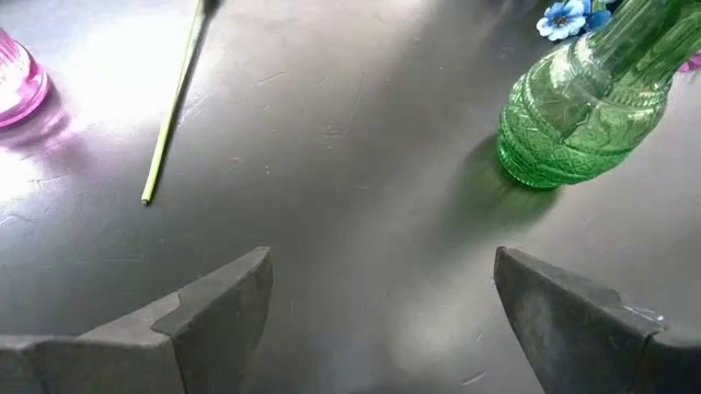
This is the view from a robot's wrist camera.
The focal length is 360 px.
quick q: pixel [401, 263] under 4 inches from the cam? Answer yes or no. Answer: no
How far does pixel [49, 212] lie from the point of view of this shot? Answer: approximately 8.0 inches
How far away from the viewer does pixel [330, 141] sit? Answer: approximately 9.5 inches
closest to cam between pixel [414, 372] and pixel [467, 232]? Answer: pixel [414, 372]
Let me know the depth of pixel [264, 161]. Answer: approximately 9.1 inches
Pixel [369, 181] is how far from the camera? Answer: approximately 9.1 inches
